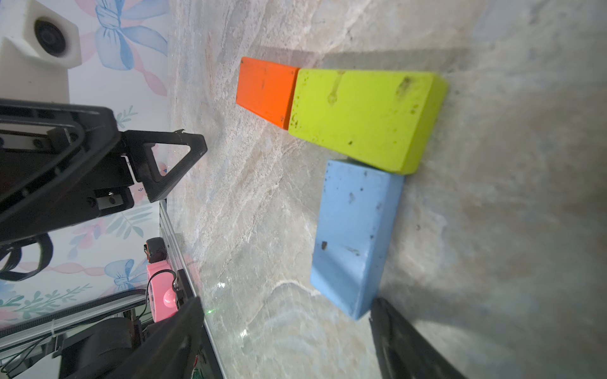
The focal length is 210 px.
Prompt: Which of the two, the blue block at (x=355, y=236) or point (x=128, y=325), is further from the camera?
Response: point (x=128, y=325)

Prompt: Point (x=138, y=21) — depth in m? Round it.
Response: 0.37 m

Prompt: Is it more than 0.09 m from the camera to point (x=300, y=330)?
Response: yes

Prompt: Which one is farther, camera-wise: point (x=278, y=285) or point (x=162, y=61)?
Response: point (x=162, y=61)

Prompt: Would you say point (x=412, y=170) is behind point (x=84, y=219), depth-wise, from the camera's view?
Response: no

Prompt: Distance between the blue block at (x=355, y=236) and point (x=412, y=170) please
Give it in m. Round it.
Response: 0.03 m

